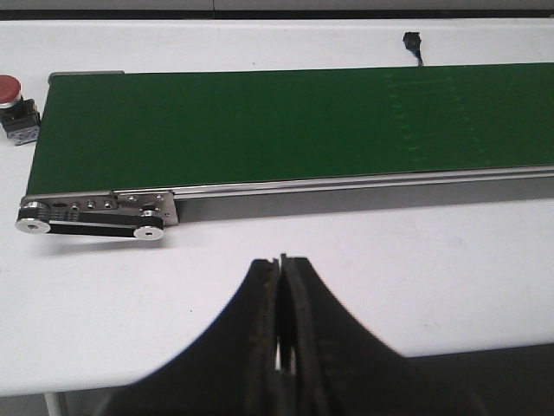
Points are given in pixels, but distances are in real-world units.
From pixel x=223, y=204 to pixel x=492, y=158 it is 11.2 inches.
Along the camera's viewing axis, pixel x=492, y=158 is 17.1 inches out.
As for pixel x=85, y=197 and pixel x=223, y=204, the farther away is pixel x=223, y=204.
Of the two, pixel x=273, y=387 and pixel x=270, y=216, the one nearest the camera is pixel x=273, y=387.
